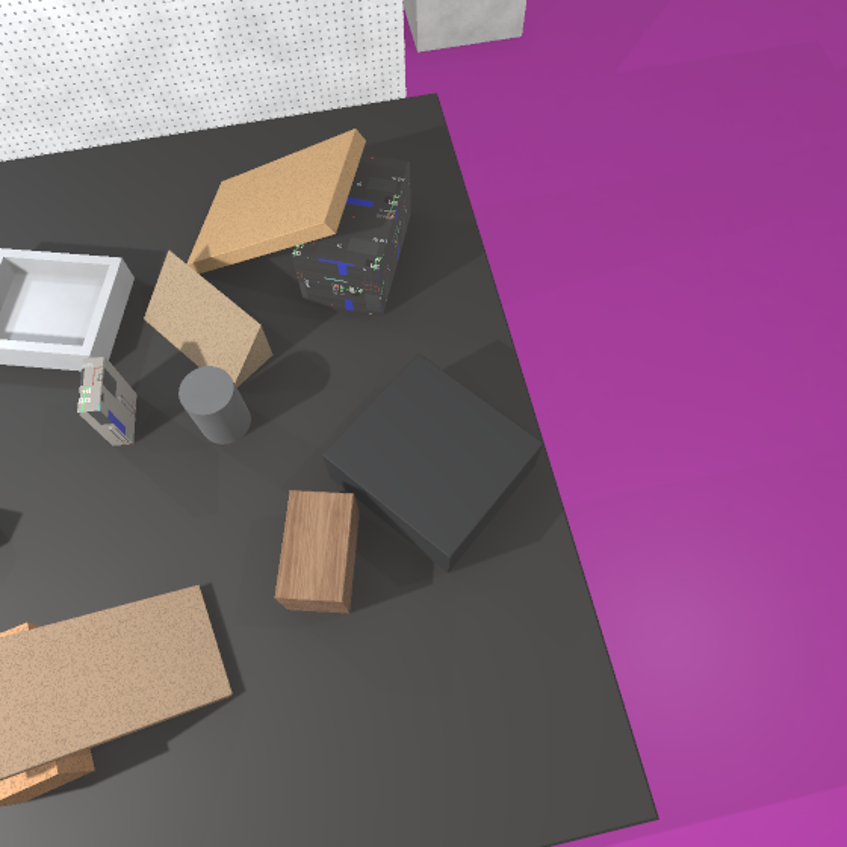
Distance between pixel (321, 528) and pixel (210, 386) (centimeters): 15
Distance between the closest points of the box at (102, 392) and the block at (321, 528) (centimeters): 16
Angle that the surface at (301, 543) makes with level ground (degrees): 0
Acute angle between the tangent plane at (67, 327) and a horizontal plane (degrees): 0
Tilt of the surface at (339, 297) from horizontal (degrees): 90
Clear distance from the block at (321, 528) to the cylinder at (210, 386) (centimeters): 9
